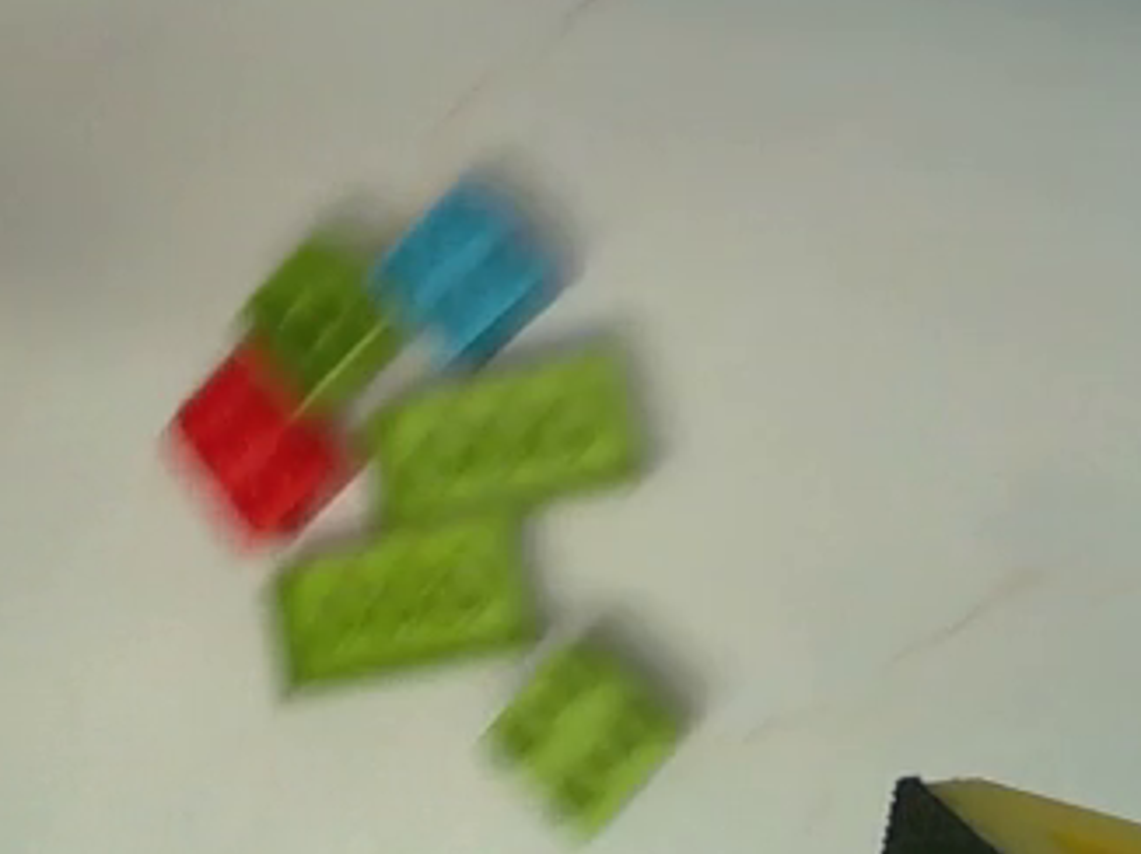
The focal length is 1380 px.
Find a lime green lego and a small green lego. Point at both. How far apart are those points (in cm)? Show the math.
Lime green lego: pixel (407, 596), depth ≈ 32.7 cm
Small green lego: pixel (523, 432), depth ≈ 32.0 cm
Gap across the image ≈ 4.8 cm
Depth gap = 32.7 - 32.0 = 0.7 cm
Straight-line distance = √(gap across the image² + depth gap²) = √(4.8² + 0.7²) = 4.9 cm
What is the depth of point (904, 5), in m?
0.30
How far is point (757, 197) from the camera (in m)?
0.31
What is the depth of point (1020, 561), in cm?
28.0
